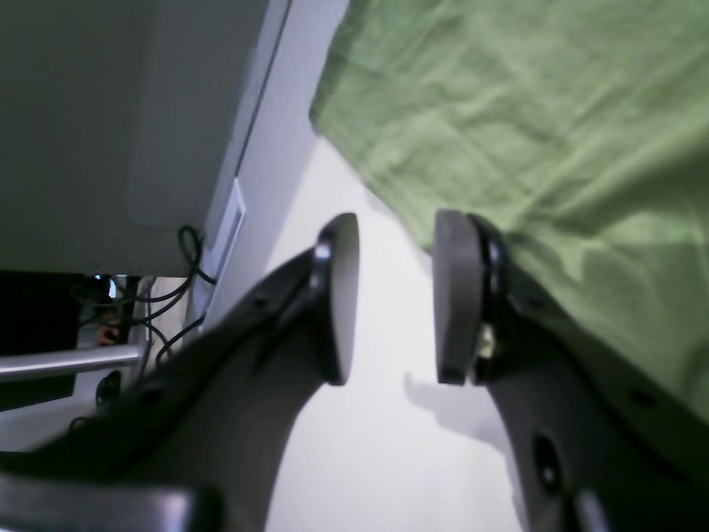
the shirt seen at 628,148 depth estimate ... 128 millimetres
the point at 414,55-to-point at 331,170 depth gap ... 76 millimetres
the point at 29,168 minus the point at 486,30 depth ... 314 millimetres
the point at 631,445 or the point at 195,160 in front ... the point at 631,445
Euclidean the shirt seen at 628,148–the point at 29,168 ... 597 millimetres
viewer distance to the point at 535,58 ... 165 millimetres
